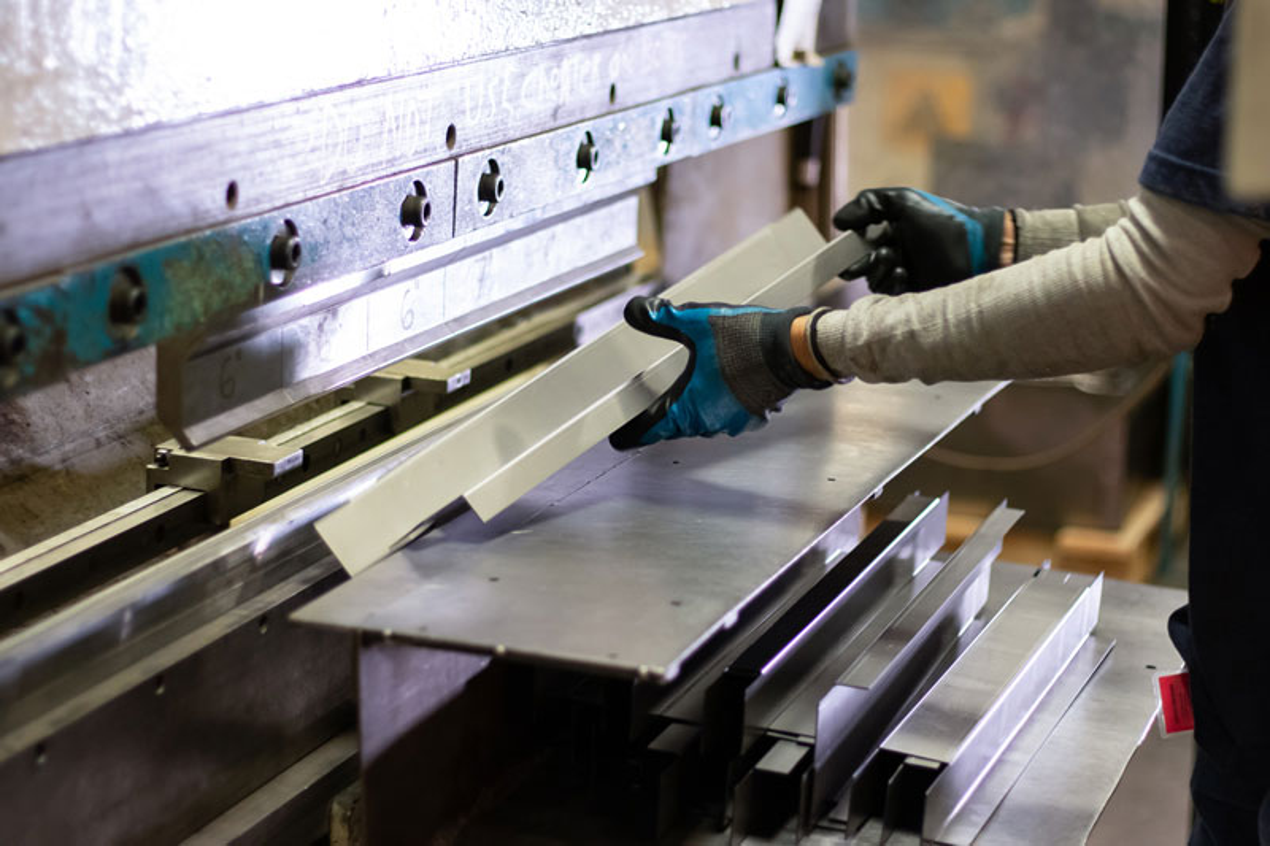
Prompt: Is the blue glove at 716,369's width under 0.2 feet? Reply YES or NO.
Response: NO

